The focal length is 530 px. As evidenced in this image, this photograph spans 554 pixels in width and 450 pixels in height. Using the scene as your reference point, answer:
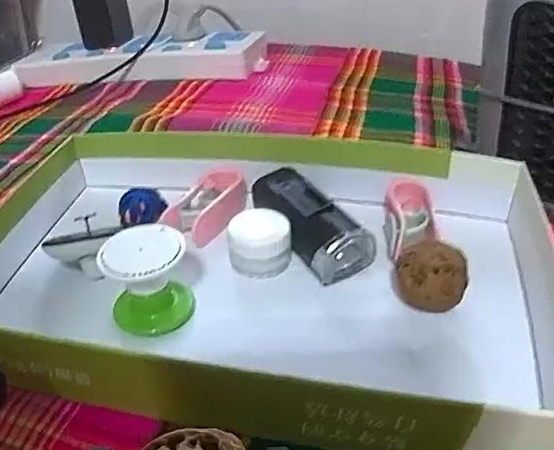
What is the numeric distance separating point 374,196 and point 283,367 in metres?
0.11

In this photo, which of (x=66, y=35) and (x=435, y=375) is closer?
(x=435, y=375)

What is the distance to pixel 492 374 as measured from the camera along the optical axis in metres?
0.18

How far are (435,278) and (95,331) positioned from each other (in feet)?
0.45

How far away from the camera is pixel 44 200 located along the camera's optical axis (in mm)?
257

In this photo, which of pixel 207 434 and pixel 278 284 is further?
pixel 278 284

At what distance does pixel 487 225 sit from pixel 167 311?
0.538ft

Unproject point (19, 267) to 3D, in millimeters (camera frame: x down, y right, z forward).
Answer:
(18, -126, 238)

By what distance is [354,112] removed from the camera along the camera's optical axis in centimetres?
37.9

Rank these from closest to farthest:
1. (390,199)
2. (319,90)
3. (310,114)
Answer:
(390,199)
(310,114)
(319,90)

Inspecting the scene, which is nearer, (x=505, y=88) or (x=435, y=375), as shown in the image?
(x=435, y=375)

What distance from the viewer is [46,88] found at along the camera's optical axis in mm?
485

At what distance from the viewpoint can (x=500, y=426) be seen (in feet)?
0.44

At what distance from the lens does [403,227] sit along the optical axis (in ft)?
0.74

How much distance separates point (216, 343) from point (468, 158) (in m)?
0.15

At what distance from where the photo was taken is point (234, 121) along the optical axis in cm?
36.7

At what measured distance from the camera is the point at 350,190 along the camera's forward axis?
265 millimetres

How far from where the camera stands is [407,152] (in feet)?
0.82

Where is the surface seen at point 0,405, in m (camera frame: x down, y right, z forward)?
(0.050, -0.078, 0.128)

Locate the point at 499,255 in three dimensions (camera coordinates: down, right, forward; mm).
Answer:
(10, 106, 236)

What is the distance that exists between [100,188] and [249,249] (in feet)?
0.40

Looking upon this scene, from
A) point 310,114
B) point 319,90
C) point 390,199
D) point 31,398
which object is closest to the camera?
point 31,398

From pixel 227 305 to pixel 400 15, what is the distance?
456 millimetres
